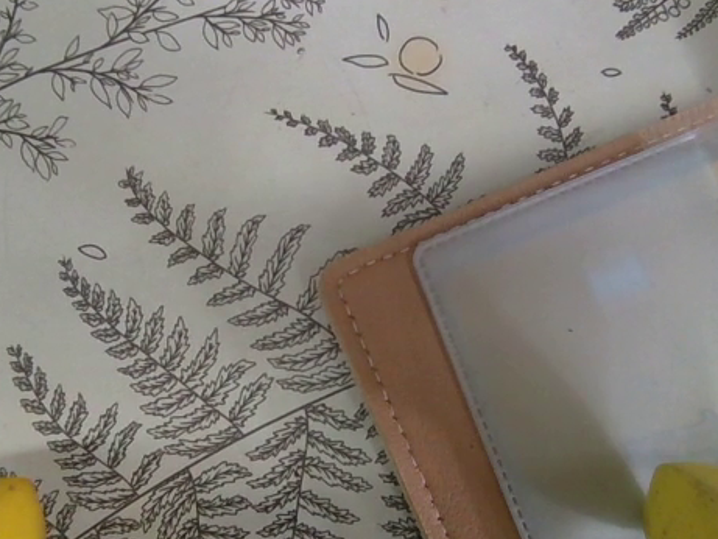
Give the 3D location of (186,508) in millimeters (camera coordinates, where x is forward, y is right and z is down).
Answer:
(104, -30, 42)

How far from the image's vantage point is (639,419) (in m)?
0.10

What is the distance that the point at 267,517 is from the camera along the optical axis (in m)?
0.10

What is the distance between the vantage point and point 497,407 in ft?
0.34

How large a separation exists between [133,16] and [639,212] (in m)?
0.10

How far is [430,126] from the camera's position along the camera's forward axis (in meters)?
0.11

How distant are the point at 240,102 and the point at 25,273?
50 mm

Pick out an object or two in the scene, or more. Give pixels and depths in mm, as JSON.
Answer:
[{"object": "card holder", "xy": [401, 373], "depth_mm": 104}]

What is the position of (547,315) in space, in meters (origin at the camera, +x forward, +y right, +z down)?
(0.105, 0.032, 0.008)

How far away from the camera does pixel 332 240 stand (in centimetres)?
10.7

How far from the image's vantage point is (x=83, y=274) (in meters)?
0.11

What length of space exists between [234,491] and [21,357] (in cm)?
4.5

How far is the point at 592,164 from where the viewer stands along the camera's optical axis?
10.7cm

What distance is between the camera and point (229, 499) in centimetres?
10.4

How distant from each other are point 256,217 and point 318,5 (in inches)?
1.58
